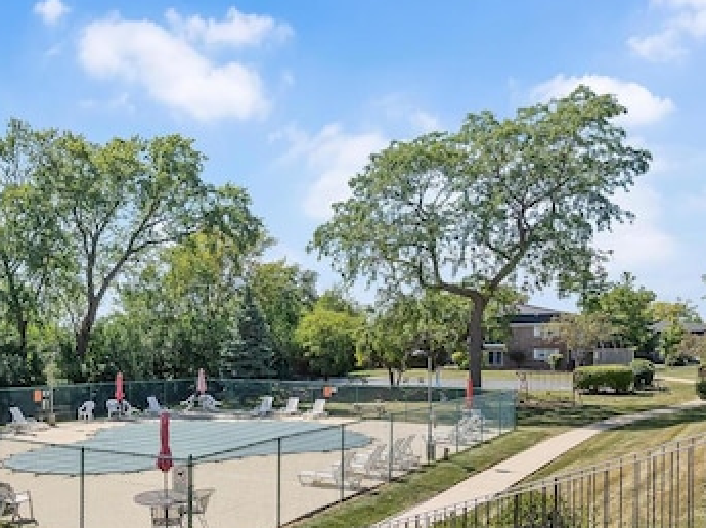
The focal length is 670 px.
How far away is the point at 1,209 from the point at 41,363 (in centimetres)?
810

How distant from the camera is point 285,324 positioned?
5084 centimetres

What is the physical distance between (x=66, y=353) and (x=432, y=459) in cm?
2294

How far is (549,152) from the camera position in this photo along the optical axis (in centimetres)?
3212

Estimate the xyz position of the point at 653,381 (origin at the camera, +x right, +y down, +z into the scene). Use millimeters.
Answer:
(18466, 7643, 44854)

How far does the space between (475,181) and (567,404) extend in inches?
434

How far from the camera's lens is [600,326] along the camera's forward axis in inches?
1917

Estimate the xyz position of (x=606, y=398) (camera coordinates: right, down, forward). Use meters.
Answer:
(12.71, 7.04, 36.09)

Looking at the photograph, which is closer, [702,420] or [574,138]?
[702,420]

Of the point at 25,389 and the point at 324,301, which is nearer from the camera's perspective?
the point at 25,389

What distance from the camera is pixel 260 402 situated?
30.9m

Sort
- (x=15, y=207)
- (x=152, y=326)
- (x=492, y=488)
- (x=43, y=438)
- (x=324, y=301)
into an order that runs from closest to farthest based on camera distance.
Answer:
(x=492, y=488), (x=43, y=438), (x=15, y=207), (x=152, y=326), (x=324, y=301)

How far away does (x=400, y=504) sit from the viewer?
13.4 metres

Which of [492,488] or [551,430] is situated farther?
[551,430]

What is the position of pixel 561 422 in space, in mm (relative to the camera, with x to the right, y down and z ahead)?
(7716, 6089, 26202)

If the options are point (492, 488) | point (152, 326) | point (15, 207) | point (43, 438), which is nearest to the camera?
point (492, 488)

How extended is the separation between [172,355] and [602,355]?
37.6m

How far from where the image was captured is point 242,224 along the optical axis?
121 ft

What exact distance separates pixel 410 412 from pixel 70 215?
22.1m

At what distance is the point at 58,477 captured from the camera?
604 inches

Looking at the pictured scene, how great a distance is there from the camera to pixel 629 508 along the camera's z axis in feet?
39.4

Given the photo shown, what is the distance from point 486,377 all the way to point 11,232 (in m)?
35.6

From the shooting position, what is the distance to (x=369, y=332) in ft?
119
